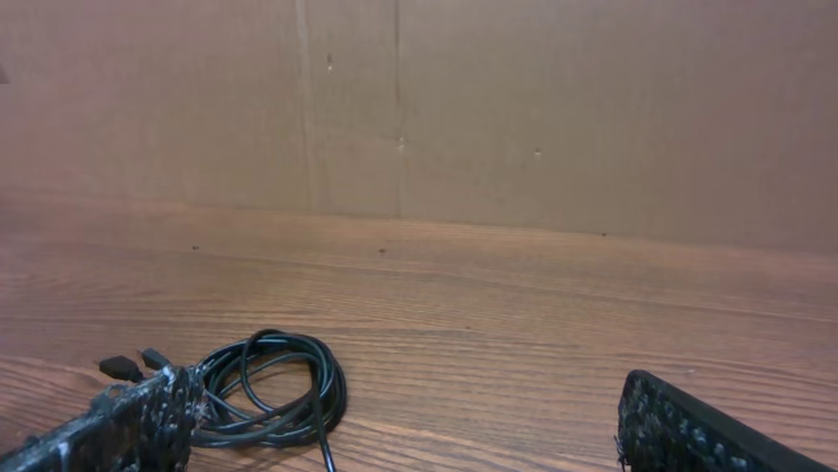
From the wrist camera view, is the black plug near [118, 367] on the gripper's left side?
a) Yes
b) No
a)
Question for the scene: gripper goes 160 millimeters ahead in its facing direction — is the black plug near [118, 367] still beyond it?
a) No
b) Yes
b)
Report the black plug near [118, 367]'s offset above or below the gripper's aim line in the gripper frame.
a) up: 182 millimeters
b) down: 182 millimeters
b)
